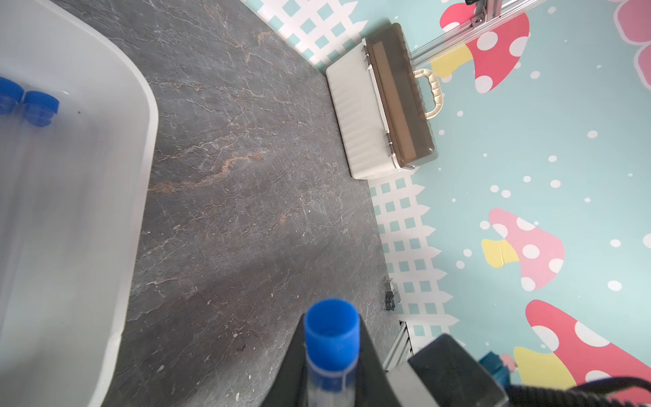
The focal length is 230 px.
What depth does the camera see the surface at (243, 171) at? -> 12.4 inches
For this image, determine the depth of the surface at (204, 250). -> 9.6 inches
What depth would a depth sensor at the camera report for the surface at (301, 242)? -> 15.1 inches
Is the surface at (86, 236) in excess of 3 inches from the lens? True or false? -> true
